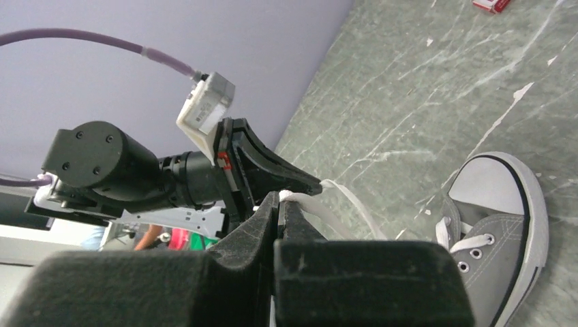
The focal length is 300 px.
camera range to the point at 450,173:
35.4 cm
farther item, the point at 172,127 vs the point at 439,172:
the point at 172,127
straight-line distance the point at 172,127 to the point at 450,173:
66.2 cm
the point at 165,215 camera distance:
54.5 cm
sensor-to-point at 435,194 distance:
36.4 cm
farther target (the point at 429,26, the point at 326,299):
the point at 429,26
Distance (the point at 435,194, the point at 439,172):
2.9 cm
